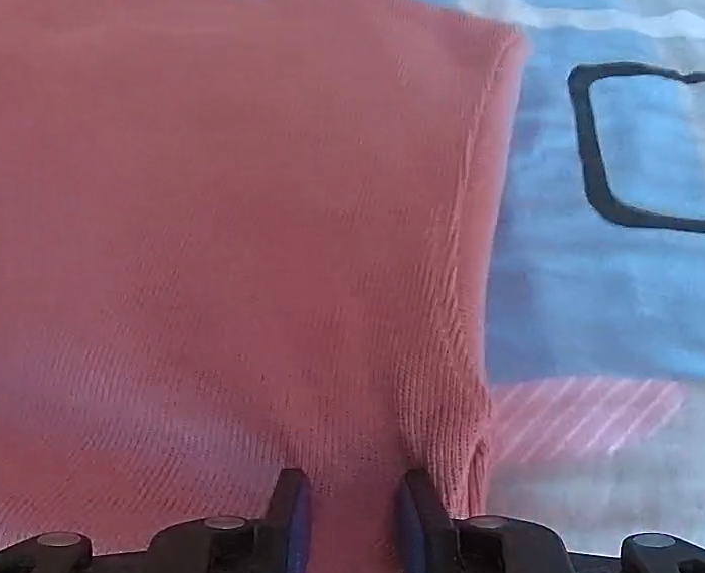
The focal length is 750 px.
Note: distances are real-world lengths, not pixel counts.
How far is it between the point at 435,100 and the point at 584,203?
0.062 meters

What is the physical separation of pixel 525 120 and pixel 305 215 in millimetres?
131

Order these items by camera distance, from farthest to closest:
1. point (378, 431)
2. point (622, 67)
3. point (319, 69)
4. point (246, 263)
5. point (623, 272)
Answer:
1. point (622, 67)
2. point (319, 69)
3. point (623, 272)
4. point (246, 263)
5. point (378, 431)

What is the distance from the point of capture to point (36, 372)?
0.167 meters

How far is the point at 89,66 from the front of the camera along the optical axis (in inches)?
10.03

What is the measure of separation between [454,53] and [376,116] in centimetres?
5.7

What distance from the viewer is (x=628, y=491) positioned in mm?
169

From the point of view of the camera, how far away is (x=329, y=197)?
19.6 cm

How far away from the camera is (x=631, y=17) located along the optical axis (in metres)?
0.346

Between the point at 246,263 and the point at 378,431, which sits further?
the point at 246,263

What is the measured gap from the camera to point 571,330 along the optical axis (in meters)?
0.208

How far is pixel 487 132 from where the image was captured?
0.770ft

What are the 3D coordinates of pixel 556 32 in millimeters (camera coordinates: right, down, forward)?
(97, -122, 336)

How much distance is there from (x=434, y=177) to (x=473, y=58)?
88 millimetres

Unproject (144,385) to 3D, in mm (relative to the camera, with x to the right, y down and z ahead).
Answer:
(-47, 22, 164)

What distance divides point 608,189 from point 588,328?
0.068 metres

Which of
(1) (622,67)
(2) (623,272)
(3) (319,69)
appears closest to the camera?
(2) (623,272)

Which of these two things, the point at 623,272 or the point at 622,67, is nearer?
the point at 623,272

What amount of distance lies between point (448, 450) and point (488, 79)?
16.2 cm

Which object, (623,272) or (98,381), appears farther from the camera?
(623,272)

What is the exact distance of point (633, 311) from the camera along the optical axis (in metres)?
0.211

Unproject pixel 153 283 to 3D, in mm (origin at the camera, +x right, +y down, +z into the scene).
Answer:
(-49, -1, 180)

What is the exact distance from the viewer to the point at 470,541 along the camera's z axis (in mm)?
95
